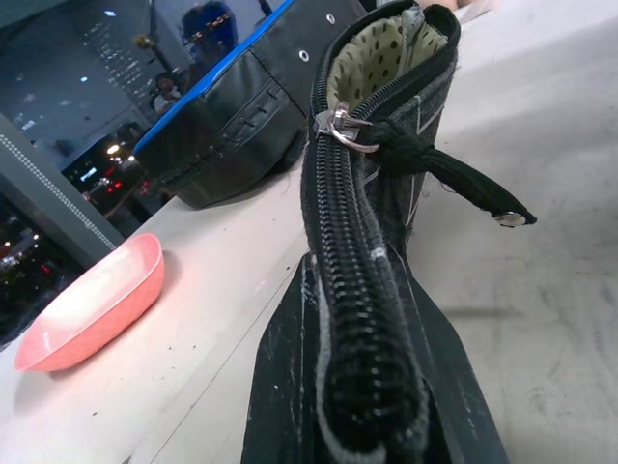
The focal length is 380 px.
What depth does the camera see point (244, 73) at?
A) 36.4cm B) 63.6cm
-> A
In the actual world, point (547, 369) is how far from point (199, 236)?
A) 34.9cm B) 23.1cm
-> A
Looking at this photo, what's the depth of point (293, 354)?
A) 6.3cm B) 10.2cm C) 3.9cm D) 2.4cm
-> A
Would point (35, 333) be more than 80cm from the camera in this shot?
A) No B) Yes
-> A
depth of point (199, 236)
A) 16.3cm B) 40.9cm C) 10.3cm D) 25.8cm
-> B
